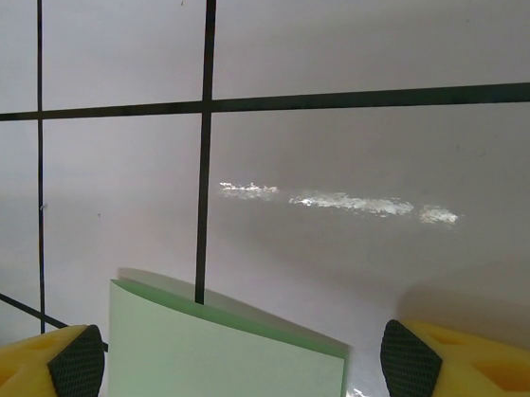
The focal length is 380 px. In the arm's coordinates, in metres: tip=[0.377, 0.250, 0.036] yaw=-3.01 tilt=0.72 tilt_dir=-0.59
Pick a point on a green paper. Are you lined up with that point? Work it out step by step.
Green paper: pixel (192, 366)
Spot straight below the gripper: (284, 317)
Offset right in the image ≈ -0.037 m
Offset up in the image ≈ -0.024 m
Image right, in the arm's axes = (cos(yaw), sin(yaw)) = (cos(-3.01), sin(-3.01)) = (-0.991, -0.131)
Image up, in the arm's axes = (-sin(yaw), cos(yaw)) = (0.131, -0.991)
Move = offset right × image right + offset up × image up = -0.037 × (-0.991, -0.131) + (-0.024) × (0.131, -0.991) = (0.034, 0.029) m
Target = tip + move = (0.377, 0.250) + (0.034, 0.029) = (0.411, 0.279) m
Length of the move = √(0.034² + 0.029²) = 0.045 m
Lined up (within 0.02 m)? 0.045 ≥ 0.02, so no
